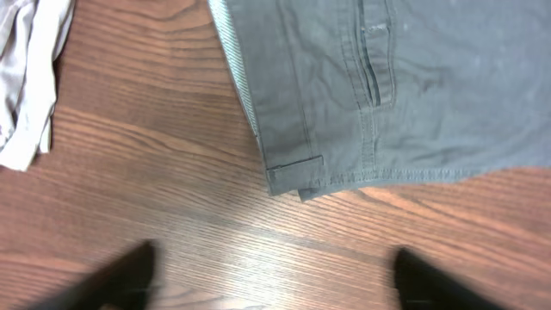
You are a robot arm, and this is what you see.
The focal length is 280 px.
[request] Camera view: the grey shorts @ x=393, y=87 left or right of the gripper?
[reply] right
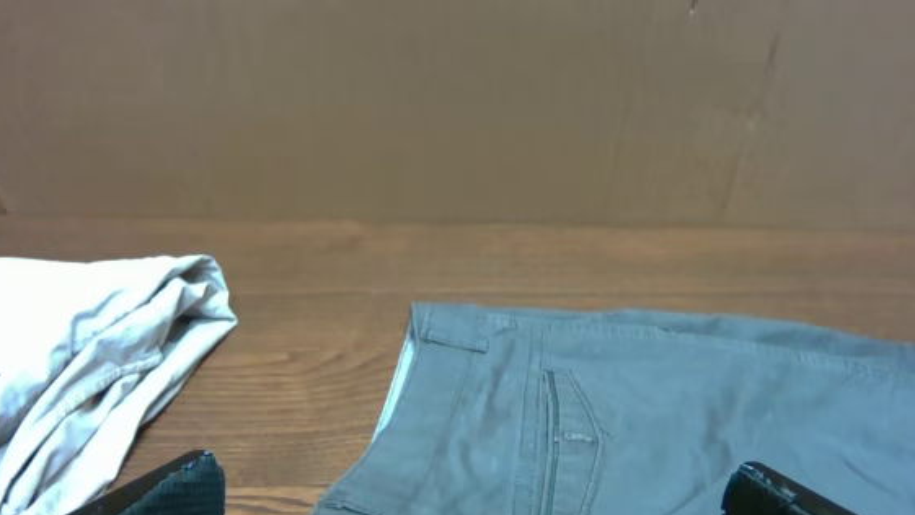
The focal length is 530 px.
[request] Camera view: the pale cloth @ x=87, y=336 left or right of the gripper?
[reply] left
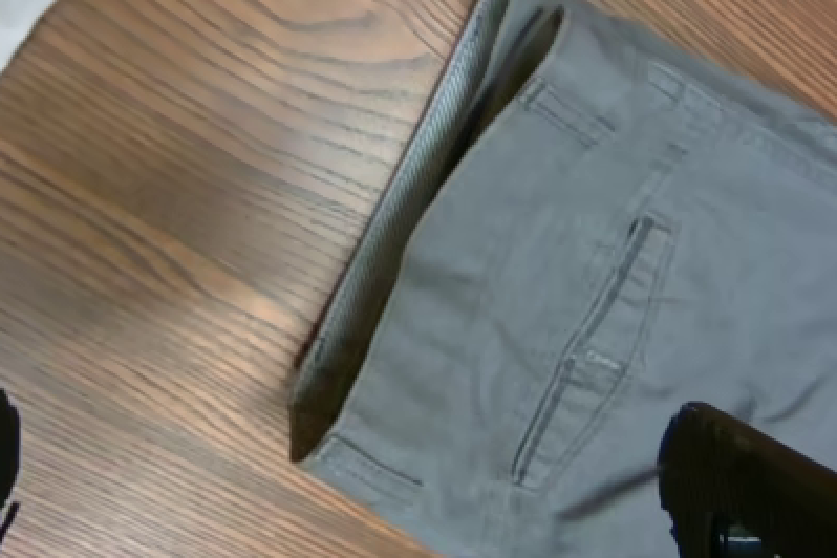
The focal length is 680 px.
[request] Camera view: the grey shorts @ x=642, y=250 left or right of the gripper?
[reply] right
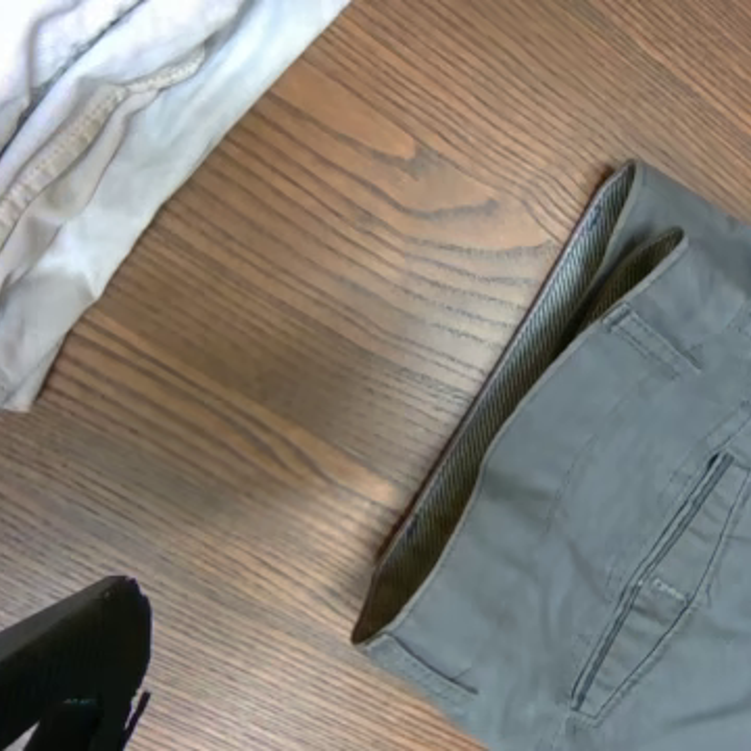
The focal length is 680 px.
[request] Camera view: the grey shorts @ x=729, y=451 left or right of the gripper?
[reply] right
